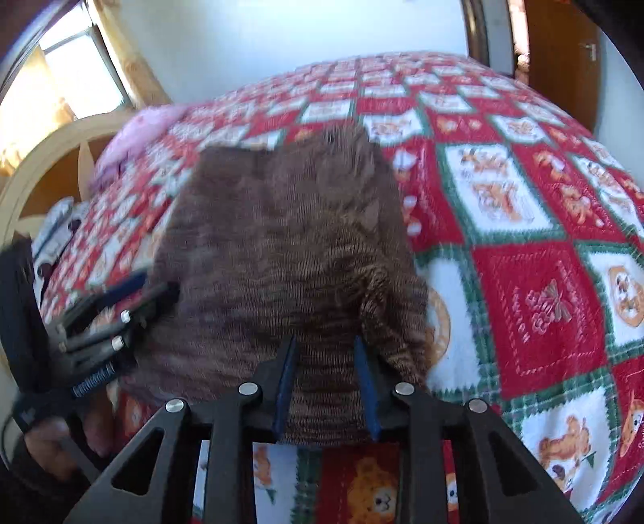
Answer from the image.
### Camera-to-garment @ (282, 250) range?
[1] 13.7 centimetres [2] 21.2 centimetres
1

### Depth reading at point (482, 375)?
[1] 5.9 centimetres [2] 9.6 centimetres
2

### What depth does the camera see point (471, 337) at?
[1] 15.8 centimetres [2] 7.4 centimetres [3] 23.1 centimetres [4] 10.8 centimetres
4

### Estimate the distance that separates the garment @ (282, 250) and point (202, 405).
[1] 13.5 centimetres [2] 9.2 centimetres
2

### Estimate the camera's range to point (279, 287).
[1] 30.6 centimetres [2] 12.4 centimetres [3] 19.5 centimetres [4] 48.1 centimetres
2

### Give me the depth of point (475, 197).
[1] 11.1 centimetres [2] 15.9 centimetres
2

### Estimate the camera's range to point (261, 405).
[1] 4.1 centimetres [2] 6.9 centimetres [3] 11.6 centimetres
2

